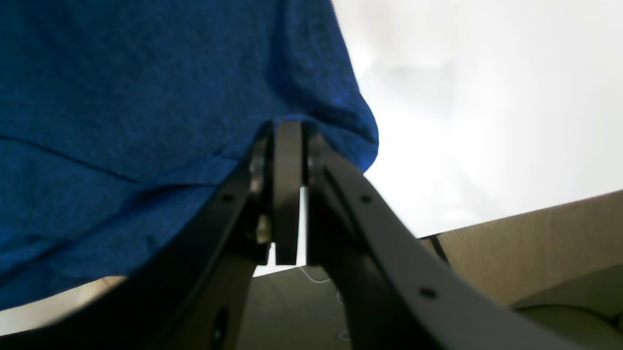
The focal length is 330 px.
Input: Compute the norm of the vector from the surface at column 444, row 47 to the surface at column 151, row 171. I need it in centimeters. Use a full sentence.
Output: The vector from the surface at column 444, row 47 to the surface at column 151, row 171 has a length of 15.0 centimeters.
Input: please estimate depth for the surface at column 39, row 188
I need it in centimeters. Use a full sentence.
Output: Looking through the camera, the surface at column 39, row 188 is about 17.0 centimeters away.
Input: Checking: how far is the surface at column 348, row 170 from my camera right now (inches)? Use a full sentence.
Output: From where the picture was taken, the surface at column 348, row 170 is about 3.7 inches away.
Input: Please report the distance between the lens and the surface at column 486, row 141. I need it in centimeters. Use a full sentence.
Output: The camera sees the surface at column 486, row 141 at a depth of 16.0 centimeters.
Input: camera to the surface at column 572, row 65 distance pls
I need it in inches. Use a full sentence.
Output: From the lens, the surface at column 572, row 65 is about 5.7 inches away.
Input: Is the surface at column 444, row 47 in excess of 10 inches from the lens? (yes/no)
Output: no
